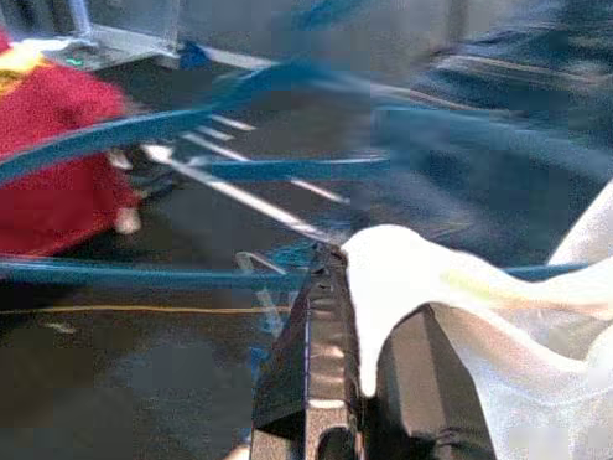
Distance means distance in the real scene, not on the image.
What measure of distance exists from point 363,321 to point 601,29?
0.445 m

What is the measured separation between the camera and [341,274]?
87mm

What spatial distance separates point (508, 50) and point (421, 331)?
0.409 m

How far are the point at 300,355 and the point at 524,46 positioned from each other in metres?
0.424

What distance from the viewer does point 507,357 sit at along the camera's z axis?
0.336 ft

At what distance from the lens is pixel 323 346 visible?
0.237 feet

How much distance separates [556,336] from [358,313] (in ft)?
0.187

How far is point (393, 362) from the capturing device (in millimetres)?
70

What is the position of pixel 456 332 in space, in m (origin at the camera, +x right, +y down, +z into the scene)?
(0.028, 0.019, 0.094)

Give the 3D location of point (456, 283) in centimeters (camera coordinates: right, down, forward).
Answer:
(2.7, 1.0, 9.3)

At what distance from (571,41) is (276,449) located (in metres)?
0.452

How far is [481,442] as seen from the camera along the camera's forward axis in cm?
6.6

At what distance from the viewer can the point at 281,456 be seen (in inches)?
2.69

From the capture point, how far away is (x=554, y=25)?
16.20 inches

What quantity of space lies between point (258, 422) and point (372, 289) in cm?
2.7

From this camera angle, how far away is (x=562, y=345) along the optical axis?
0.114 meters

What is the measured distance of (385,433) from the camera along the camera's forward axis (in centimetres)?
6.5

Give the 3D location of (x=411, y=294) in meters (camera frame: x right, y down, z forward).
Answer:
(0.017, 0.010, 0.083)
